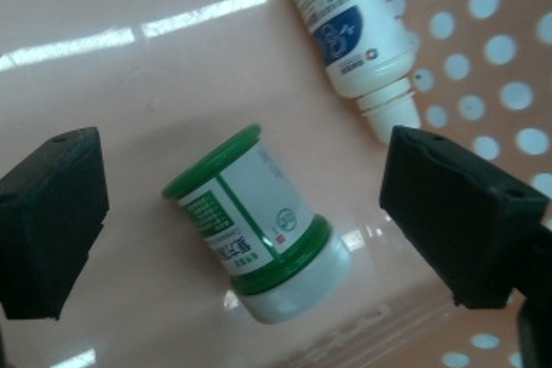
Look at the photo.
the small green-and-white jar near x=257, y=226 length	55 millimetres.
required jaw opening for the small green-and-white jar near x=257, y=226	31 millimetres.
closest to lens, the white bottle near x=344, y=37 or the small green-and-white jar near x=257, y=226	The small green-and-white jar.
